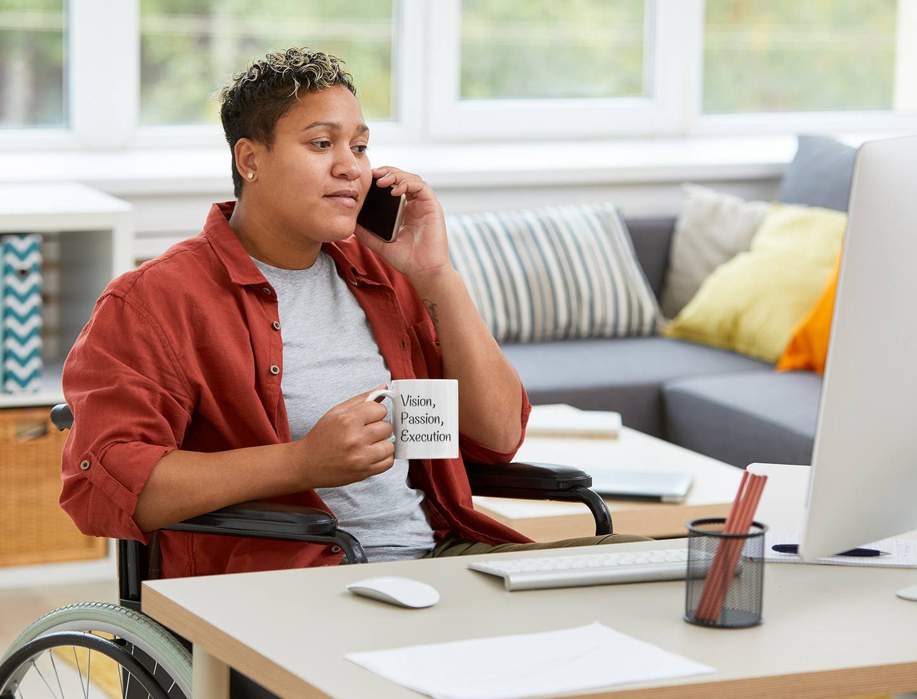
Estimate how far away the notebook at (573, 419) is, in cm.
466.6
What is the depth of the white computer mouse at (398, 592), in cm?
196.9
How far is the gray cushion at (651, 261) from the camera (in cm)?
710.7
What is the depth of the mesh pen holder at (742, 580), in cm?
189.7
